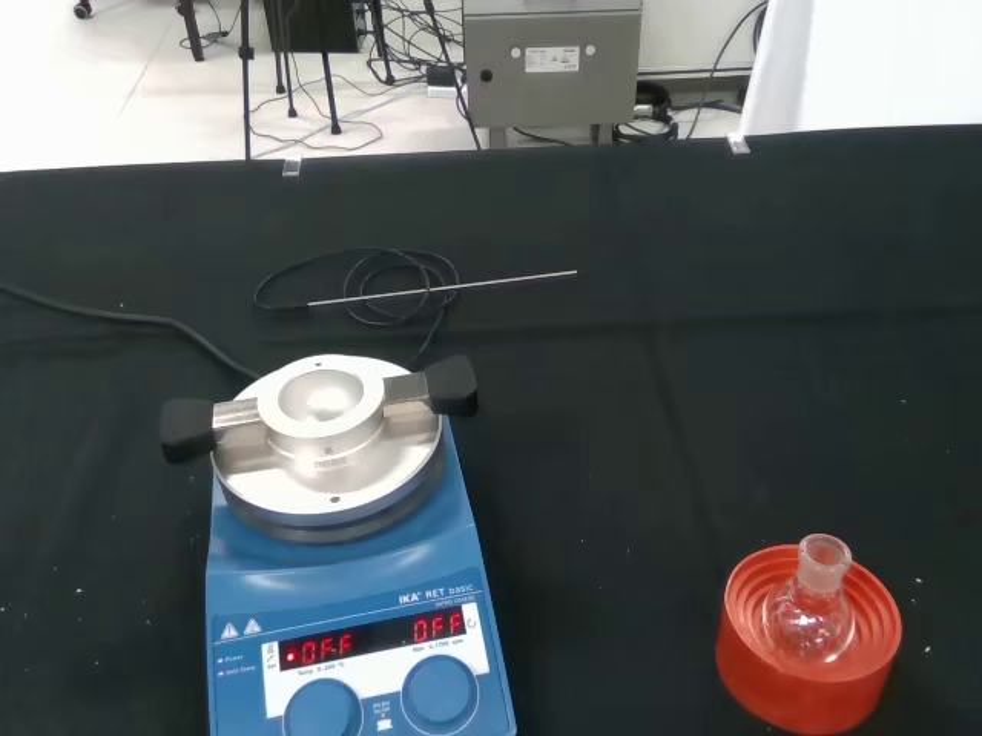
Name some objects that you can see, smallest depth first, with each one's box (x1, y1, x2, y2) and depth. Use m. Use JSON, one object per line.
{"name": "red plastic bowl", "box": [717, 544, 902, 734], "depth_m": 0.498}
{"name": "blue hotplate stirrer", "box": [161, 356, 516, 736], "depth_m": 0.535}
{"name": "gray metal box", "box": [463, 0, 641, 127], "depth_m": 2.429}

